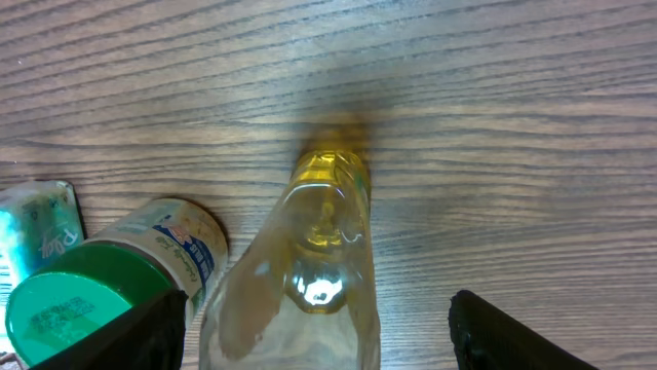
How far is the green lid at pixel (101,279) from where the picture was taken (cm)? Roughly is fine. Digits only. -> 13
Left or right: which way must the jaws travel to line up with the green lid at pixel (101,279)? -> left
